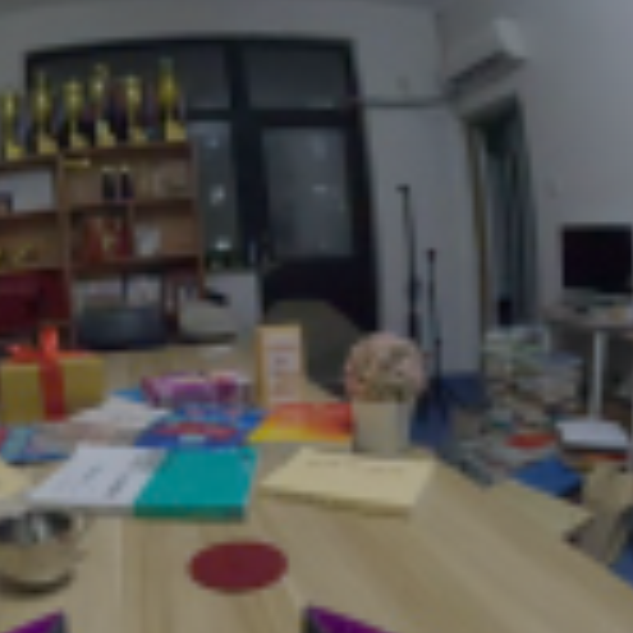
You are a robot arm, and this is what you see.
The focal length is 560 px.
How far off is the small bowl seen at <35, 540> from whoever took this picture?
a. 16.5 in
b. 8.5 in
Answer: a
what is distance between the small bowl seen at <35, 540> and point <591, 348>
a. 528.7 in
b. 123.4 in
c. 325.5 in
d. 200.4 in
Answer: b
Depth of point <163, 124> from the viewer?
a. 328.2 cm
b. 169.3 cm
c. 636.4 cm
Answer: a
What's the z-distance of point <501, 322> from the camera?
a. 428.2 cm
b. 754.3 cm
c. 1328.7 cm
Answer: a
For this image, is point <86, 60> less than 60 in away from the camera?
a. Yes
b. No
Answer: b
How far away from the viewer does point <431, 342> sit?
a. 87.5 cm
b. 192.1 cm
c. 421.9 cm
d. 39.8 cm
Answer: c
